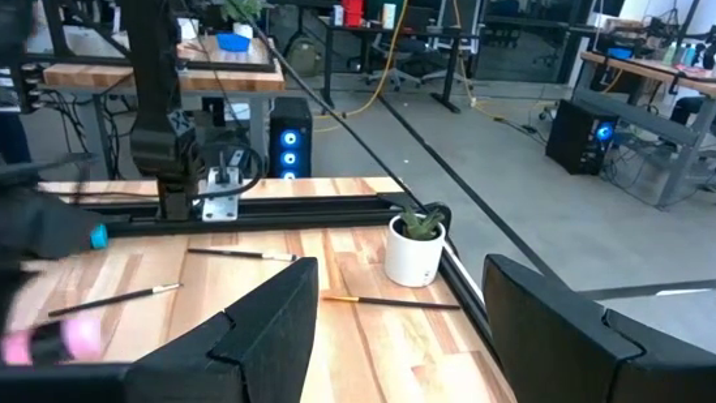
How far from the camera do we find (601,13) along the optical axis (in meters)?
3.479

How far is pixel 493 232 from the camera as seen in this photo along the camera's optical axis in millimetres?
2383

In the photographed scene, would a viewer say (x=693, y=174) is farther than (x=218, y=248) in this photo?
Yes

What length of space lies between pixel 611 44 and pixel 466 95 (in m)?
1.836

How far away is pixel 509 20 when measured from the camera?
4725 millimetres

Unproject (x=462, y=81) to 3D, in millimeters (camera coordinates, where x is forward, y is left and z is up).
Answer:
(5058, -1252, 1437)

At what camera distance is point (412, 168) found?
306.6 cm

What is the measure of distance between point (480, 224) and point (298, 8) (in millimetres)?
3224

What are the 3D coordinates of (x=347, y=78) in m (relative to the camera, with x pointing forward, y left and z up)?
(4.953, 0.119, 1.425)

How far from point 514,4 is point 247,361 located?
543.9cm

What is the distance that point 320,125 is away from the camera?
362.9cm

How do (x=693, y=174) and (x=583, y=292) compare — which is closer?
(x=583, y=292)

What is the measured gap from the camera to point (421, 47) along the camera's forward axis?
14.809ft

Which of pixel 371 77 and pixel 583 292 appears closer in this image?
pixel 583 292

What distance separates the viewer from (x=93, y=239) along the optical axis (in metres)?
0.575

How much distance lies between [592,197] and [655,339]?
3.270 meters

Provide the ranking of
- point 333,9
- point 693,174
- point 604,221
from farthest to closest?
point 333,9, point 693,174, point 604,221

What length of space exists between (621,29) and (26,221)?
162.19 inches

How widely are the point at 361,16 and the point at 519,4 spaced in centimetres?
219.0

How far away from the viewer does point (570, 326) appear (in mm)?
68

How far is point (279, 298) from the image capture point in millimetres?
80

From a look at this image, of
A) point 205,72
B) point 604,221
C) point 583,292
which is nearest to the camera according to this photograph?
point 205,72

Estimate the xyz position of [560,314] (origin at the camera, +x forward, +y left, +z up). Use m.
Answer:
(0.072, -0.035, -0.020)
